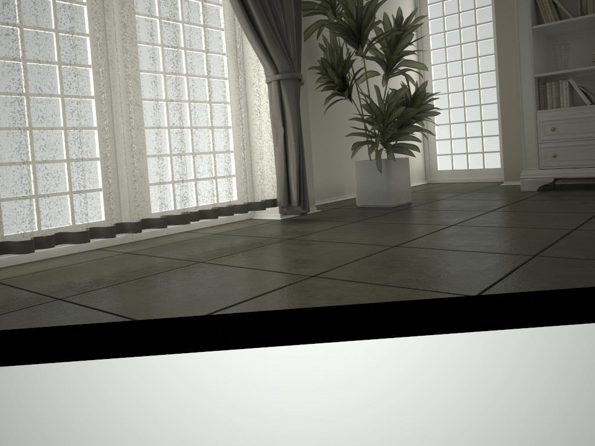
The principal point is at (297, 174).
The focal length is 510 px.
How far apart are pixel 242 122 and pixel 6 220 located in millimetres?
1420

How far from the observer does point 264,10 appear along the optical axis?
3064 millimetres

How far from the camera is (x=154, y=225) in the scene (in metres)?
2.71

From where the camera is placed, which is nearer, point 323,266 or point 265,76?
point 323,266

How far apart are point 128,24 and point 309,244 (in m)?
1.47

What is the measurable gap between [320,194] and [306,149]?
2.33 feet

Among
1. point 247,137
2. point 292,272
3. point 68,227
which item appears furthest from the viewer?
point 247,137

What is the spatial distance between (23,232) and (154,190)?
0.69 meters

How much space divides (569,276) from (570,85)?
3104 millimetres

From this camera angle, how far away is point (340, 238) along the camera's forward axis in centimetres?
256

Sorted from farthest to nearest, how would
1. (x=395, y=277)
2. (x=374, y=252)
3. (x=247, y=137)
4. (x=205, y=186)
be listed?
(x=247, y=137) > (x=205, y=186) > (x=374, y=252) > (x=395, y=277)

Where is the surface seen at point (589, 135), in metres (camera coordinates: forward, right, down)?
(3.94, 2.24, -0.30)

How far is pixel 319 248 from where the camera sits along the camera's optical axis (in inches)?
92.4

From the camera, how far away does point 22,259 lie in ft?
8.16

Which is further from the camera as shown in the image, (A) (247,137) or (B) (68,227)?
(A) (247,137)

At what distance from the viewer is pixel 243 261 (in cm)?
218

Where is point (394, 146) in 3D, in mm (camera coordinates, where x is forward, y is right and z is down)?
(3836, 728, -213)

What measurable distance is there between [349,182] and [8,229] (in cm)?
308

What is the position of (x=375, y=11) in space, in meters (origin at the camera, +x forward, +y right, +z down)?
(3.65, 0.55, -1.16)

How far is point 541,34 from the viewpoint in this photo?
14.4 feet

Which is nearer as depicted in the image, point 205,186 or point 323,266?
point 323,266

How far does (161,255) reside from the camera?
2.46m

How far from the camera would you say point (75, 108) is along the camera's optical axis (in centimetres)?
234
